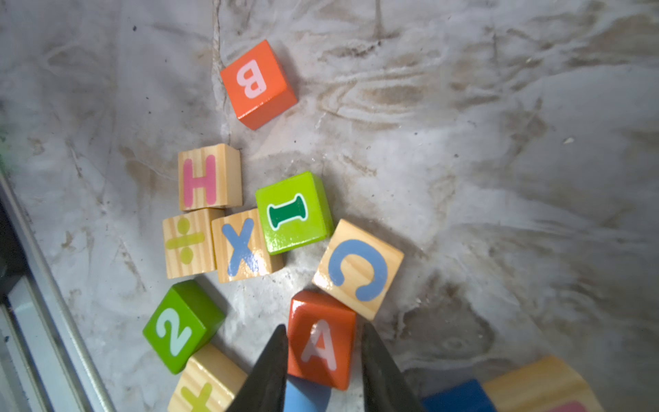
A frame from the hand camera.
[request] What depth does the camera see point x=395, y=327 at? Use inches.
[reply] 4.1 in.
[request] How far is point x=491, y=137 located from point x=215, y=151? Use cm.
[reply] Estimated: 13.1 cm.
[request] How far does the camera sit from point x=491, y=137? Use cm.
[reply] It's roughly 10.1 cm from the lens.
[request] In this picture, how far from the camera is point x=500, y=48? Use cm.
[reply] 10.3 cm.
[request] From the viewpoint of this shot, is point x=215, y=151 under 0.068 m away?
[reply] No
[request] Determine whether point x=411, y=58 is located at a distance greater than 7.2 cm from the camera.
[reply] Yes
